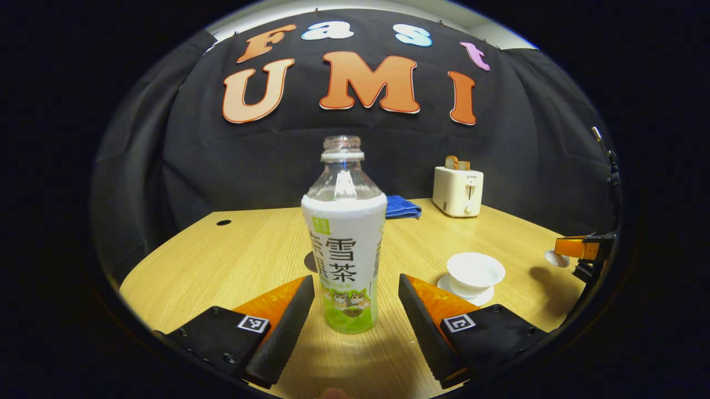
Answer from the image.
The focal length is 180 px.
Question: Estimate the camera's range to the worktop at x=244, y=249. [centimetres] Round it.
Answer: 32

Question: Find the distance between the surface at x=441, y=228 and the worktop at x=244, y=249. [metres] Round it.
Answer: 0.48

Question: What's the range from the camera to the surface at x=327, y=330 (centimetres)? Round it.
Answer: 15

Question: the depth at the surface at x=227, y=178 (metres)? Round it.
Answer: 0.51

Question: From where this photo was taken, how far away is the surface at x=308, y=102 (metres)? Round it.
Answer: 0.48

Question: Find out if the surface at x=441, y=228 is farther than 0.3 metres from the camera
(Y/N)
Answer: Y.

